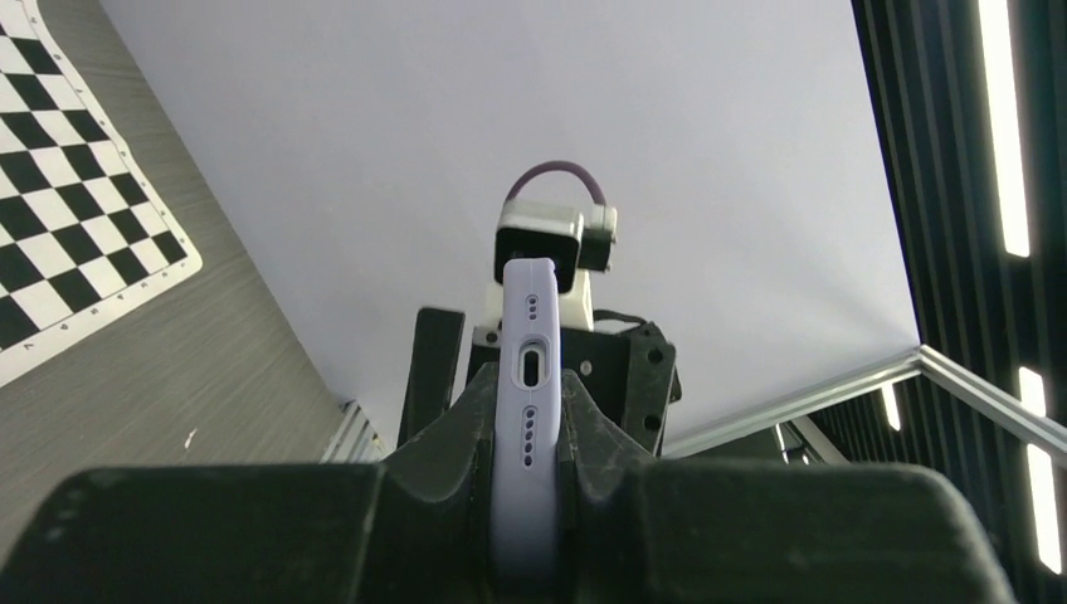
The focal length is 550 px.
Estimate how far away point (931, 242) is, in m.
2.644
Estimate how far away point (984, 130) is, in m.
2.074
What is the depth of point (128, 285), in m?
0.564
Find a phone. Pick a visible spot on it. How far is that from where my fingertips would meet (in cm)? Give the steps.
Where the fingertips would meet: pixel (521, 370), depth ≈ 14.9 cm
Phone: pixel (524, 497), depth ≈ 8.5 cm
Forward = object depth - fingertip depth = 8.5 - 14.9 = -6.4 cm
Right of the fingertips ≈ 0.2 cm
Down from the fingertips ≈ 1.2 cm
Distance = sqrt(forward^2 + right^2 + down^2) = sqrt((-6.4)^2 + 0.2^2 + 1.2^2) = 6.5 cm
